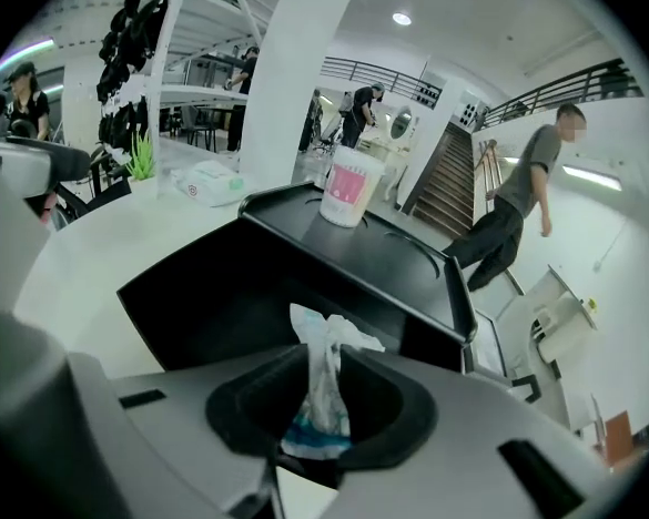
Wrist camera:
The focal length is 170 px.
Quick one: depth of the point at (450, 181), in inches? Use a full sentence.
The point at (450, 181) is at a depth of 100.4 in.
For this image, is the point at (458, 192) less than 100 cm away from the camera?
nope
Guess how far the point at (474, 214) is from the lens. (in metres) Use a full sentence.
The point at (474, 214) has a depth from the camera of 2.458 m.
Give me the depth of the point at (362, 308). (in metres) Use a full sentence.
The point at (362, 308) has a depth from the camera of 0.152 m.
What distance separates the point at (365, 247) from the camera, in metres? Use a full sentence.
The range from the camera to the point at (365, 247) is 0.170 m.
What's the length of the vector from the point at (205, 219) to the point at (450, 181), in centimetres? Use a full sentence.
The straight-line distance between the point at (205, 219) and the point at (450, 181) is 373.2 cm.
